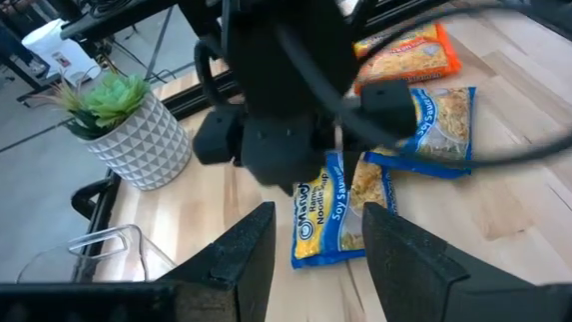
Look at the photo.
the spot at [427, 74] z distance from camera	44.8 cm
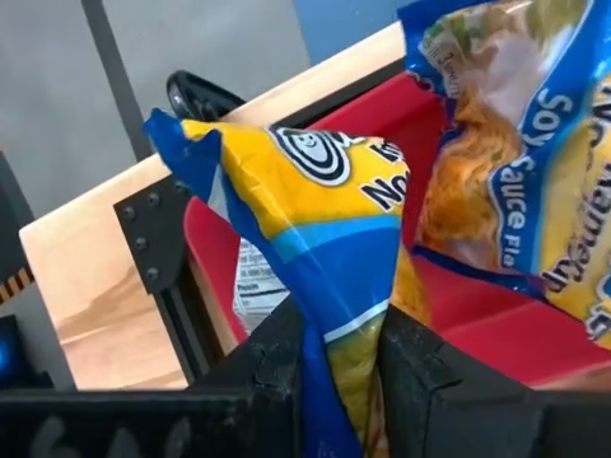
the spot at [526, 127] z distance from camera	12.8 cm
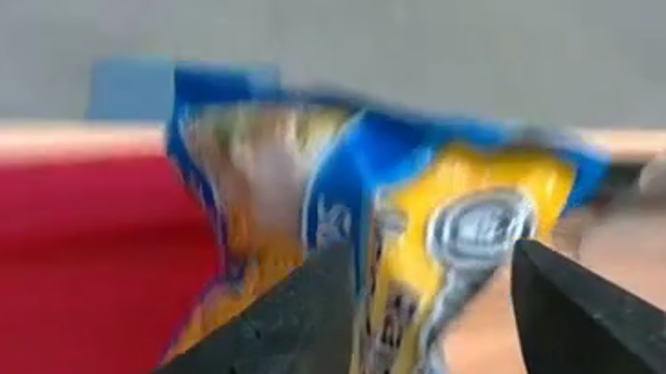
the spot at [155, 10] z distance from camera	127.5 cm
